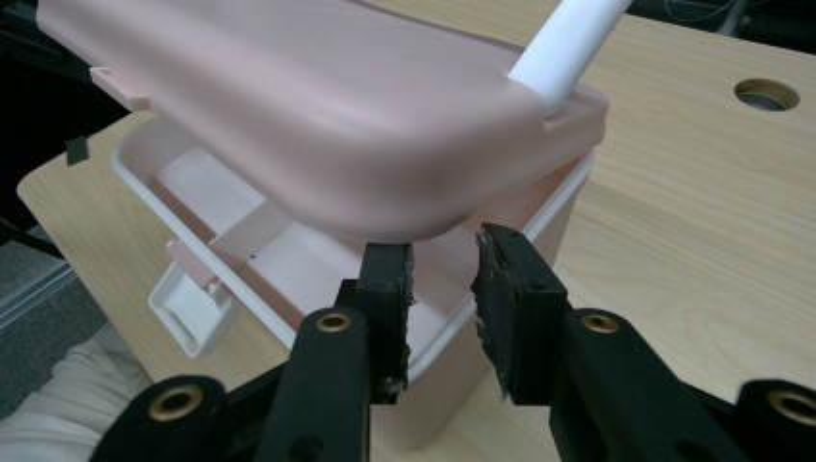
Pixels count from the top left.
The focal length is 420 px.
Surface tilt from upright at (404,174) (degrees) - 29 deg
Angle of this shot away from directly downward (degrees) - 37 deg
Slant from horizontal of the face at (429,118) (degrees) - 30 deg
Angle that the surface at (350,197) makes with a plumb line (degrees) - 31 deg
